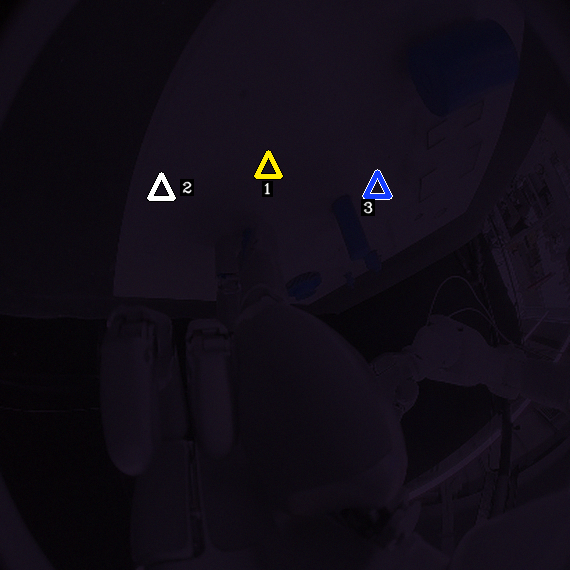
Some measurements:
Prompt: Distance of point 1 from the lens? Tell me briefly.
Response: Roughly 9.9 centimeters from the viewpoint.

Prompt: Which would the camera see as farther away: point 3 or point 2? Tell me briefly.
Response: Point 3, I'd say.

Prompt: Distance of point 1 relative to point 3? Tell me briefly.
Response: Estimated: 10.6 centimeters.

